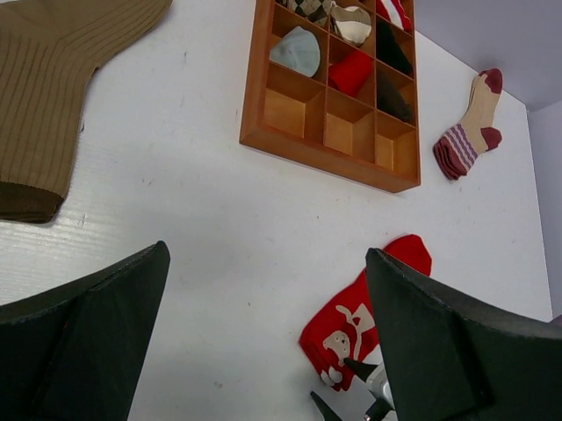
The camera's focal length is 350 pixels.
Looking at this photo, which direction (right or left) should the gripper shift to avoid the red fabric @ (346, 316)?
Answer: Left.
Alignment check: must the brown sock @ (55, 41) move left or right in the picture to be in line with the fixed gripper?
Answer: Right.
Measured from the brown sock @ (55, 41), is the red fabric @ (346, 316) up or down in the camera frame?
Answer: Down.
